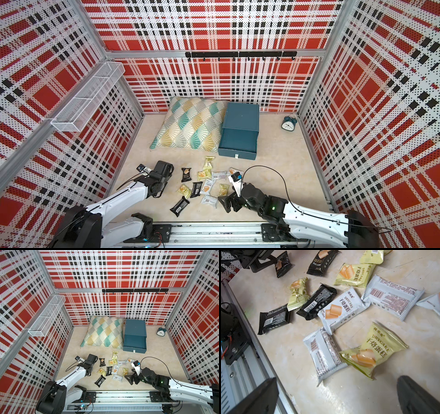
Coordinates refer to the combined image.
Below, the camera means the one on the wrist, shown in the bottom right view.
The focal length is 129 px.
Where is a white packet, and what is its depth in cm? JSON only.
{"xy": [324, 354], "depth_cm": 19.9}
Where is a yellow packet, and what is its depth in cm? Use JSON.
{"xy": [373, 352], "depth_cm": 16.1}
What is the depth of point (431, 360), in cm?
16.0
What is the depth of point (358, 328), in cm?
21.6
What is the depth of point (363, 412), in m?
0.165
